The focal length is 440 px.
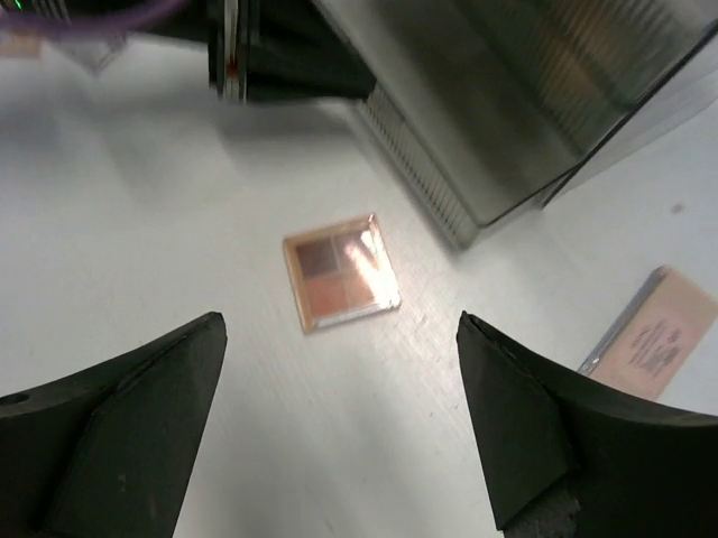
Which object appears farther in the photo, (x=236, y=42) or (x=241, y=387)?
(x=241, y=387)

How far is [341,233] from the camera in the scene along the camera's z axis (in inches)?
12.30

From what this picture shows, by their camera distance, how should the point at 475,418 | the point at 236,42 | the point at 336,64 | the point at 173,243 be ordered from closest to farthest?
the point at 475,418 < the point at 236,42 < the point at 336,64 < the point at 173,243

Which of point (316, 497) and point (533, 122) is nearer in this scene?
point (316, 497)

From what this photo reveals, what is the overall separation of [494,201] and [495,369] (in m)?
0.231

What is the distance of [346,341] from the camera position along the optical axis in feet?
0.972

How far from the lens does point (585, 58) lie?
0.723 feet

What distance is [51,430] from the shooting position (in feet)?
0.216

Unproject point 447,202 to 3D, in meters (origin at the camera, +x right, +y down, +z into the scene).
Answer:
(0.063, -0.053, 0.318)

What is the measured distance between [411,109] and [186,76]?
183 mm

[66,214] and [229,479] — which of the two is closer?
[229,479]

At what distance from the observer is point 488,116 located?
1.098 ft

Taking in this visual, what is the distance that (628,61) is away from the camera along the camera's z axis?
0.198 meters

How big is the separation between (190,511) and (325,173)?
24.5 cm

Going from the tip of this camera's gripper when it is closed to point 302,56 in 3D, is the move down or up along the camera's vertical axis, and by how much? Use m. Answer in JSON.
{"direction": "up", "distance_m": 0.144}

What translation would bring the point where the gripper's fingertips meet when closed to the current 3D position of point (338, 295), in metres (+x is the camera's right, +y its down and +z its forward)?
(-0.008, -0.003, 0.149)

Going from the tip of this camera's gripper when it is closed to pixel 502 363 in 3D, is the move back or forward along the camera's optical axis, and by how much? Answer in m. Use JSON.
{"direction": "back", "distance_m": 0.044}

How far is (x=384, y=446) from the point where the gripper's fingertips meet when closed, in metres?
0.161

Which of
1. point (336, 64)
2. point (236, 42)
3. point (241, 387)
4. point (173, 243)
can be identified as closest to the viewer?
point (236, 42)

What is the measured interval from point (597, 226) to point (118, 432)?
321mm

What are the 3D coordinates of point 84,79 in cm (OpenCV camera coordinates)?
(-22.4, -16.1, 35.4)

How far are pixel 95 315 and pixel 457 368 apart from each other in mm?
252

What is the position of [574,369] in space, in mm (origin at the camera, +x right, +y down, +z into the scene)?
(143, 62, 289)

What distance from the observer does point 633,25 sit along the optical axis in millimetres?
187

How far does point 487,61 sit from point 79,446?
1.213 ft

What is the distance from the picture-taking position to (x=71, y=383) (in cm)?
8.6

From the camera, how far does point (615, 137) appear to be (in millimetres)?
314
